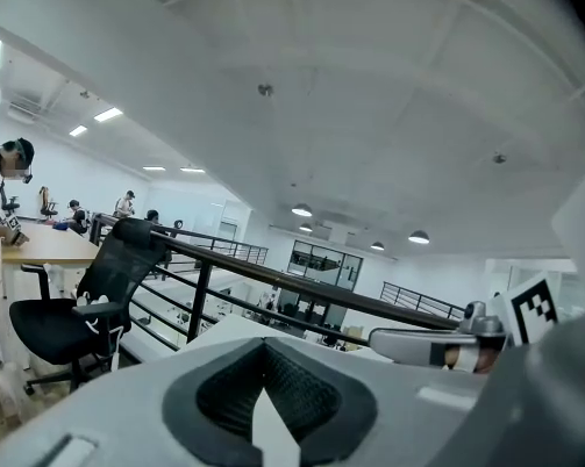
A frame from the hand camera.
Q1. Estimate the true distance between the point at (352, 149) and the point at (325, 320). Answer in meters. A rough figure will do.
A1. It's about 8.23 m.

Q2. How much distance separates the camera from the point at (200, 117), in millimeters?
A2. About 2138 mm from the camera.

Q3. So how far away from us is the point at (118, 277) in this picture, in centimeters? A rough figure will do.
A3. 72 cm.

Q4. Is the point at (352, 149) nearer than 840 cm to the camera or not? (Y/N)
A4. Y.

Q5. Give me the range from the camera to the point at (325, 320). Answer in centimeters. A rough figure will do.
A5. Roughly 873 cm from the viewpoint.

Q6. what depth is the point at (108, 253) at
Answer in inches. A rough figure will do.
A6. I'd estimate 30 in.

